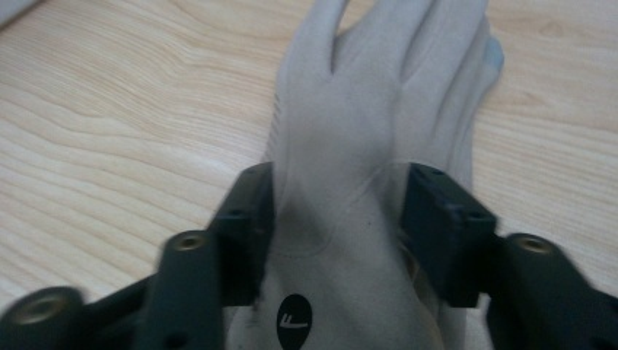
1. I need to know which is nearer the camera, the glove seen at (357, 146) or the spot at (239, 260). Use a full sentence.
Checking the glove seen at (357, 146) against the spot at (239, 260), the one with less depth is the spot at (239, 260).
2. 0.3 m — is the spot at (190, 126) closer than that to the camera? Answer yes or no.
yes
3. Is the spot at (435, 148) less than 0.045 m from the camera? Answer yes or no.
no
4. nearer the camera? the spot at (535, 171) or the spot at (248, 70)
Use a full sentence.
When the spot at (535, 171) and the spot at (248, 70) are compared by distance to the camera, the closer is the spot at (535, 171).
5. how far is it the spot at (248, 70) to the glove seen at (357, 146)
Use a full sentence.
The actual distance between the spot at (248, 70) and the glove seen at (357, 146) is close to 0.102 m.
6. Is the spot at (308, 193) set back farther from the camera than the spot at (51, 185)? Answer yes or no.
no
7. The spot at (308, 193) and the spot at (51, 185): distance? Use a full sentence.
A string stretched from the spot at (308, 193) to the spot at (51, 185) would measure 0.122 m.
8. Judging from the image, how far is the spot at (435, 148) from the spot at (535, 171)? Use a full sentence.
The estimated distance from the spot at (535, 171) to the spot at (435, 148) is 0.063 m.
